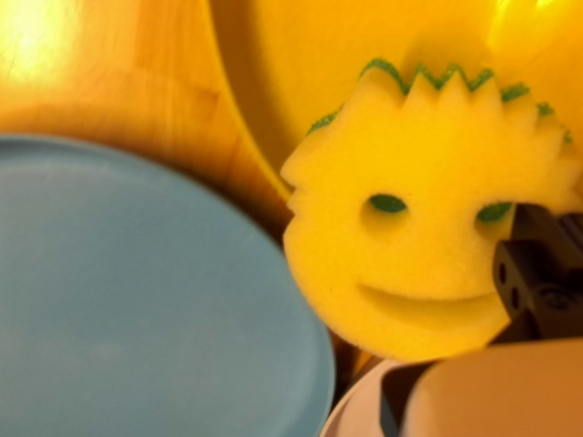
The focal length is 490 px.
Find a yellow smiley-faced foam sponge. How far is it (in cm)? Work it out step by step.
Location: (400, 258)
Opposite edges: (337, 332), (498, 87)
Size in the image = sqrt((498 - 337)**2 + (332 - 87)**2) = 293 px
Actual size ~ 9.3 cm
Distance from the camera = focal length * actual size / size in the image = 490 * 9.3 / 293 = 15.6 cm
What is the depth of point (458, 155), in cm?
14.1
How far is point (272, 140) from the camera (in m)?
0.200
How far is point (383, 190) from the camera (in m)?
0.147
